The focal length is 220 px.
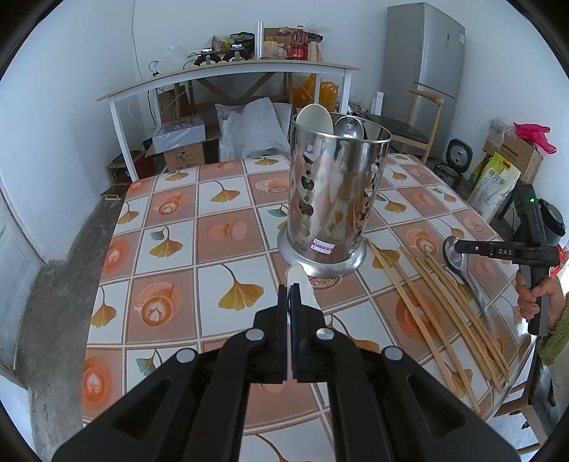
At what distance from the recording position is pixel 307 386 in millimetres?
166

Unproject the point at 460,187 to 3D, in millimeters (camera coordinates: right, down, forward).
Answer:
(1557, -467, 1440)

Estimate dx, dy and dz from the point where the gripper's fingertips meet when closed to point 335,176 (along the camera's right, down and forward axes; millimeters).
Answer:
(42, -87, 44)

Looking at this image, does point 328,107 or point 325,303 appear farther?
point 328,107

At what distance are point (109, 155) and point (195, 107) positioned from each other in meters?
0.839

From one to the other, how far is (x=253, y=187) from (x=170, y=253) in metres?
0.188

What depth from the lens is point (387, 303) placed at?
227mm

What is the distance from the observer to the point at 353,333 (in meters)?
0.203

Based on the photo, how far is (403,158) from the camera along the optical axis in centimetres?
53.4

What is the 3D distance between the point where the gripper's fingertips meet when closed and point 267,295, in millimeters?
111

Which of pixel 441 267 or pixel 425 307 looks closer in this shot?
pixel 425 307

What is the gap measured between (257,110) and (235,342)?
1.468 meters

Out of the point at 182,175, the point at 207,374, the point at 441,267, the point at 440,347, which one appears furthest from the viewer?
the point at 182,175

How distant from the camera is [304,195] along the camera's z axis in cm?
20.2

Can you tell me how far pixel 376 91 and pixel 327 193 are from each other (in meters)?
2.366

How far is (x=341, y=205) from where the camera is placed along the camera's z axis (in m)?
0.194

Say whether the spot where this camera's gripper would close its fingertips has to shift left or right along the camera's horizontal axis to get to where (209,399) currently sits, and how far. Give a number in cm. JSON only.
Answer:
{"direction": "left", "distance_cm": 2.1}

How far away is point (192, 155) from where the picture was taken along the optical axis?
3.502ft

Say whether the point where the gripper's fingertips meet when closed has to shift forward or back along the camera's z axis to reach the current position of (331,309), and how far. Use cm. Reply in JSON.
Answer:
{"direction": "forward", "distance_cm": 9.4}

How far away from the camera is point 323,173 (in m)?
0.176

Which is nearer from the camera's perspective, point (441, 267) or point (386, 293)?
point (386, 293)

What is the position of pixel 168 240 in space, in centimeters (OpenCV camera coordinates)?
(-17.3, 0.1, 29.1)

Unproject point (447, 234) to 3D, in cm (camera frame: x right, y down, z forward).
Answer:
(29.2, -0.9, 31.6)

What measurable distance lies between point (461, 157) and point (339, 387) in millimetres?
1961

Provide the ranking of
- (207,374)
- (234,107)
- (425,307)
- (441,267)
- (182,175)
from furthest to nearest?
(234,107)
(182,175)
(441,267)
(425,307)
(207,374)

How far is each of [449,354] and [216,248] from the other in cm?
32.5

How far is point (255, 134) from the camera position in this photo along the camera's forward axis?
1288 mm
